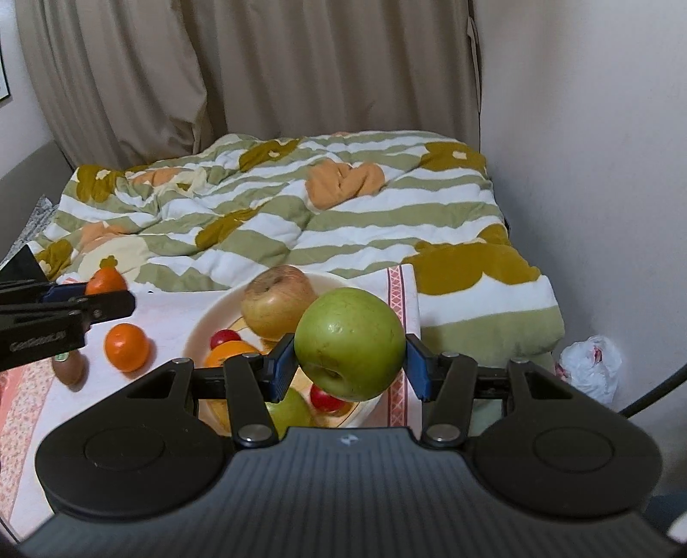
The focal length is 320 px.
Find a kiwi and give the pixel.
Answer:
(69, 367)

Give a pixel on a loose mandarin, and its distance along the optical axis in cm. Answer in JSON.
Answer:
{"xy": [127, 347], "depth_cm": 27.9}

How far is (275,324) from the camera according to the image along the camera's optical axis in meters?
0.267

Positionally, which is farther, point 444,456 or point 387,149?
point 387,149

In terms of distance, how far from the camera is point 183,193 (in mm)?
990

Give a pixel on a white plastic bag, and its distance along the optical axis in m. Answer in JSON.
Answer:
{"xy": [591, 369], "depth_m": 0.462}

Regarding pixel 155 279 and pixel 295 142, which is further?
pixel 295 142

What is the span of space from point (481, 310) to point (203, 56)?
4.514 feet

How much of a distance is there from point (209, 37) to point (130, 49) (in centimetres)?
37.7

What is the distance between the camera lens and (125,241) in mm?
774

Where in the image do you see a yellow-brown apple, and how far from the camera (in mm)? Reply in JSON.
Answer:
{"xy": [277, 301], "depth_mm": 268}

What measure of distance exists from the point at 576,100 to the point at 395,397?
683 millimetres

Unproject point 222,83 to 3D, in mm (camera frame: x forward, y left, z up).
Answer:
(1125, 530, 768)

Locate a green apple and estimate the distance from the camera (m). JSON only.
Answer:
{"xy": [350, 341], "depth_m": 0.114}

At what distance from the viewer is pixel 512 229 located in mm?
968

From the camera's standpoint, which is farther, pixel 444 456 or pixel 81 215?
pixel 81 215

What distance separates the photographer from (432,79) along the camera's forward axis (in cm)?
113.8

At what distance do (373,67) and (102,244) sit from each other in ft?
3.877

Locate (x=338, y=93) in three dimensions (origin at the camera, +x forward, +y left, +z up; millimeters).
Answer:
(1197, 41, 708)

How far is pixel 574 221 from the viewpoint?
599 millimetres

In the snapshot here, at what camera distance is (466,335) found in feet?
1.360

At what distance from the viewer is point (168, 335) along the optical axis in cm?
33.1

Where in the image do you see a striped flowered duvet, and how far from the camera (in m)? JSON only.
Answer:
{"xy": [279, 206], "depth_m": 0.764}
